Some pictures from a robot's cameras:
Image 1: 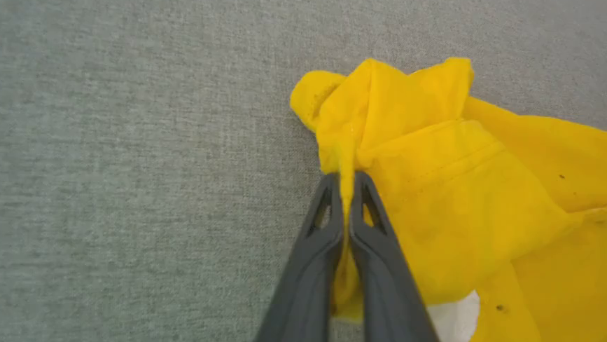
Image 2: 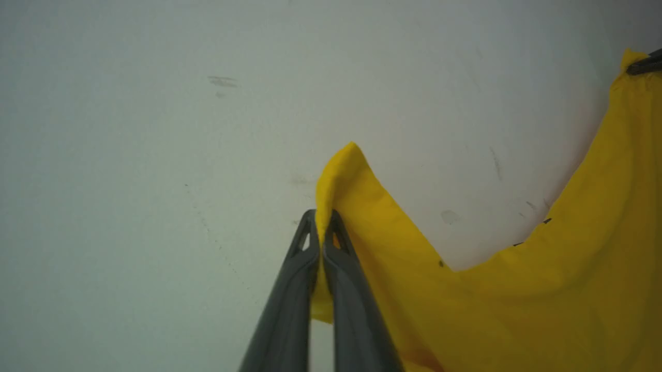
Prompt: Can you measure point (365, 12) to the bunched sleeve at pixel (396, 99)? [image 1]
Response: 99 millimetres

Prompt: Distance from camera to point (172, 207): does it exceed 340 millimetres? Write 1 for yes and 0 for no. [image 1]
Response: 0

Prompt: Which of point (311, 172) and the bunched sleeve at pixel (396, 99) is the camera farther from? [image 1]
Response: Point (311, 172)

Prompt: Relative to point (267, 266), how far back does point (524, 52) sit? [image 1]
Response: 88 millimetres

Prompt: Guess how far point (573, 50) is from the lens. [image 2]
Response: 210 millimetres

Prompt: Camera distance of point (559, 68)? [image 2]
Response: 204 millimetres

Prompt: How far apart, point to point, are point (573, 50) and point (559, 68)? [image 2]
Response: 27 millimetres

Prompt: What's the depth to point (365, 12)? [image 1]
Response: 206 millimetres

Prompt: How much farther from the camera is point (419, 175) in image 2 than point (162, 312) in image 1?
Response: 34 millimetres

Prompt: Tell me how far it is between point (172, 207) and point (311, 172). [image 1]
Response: 57 millimetres

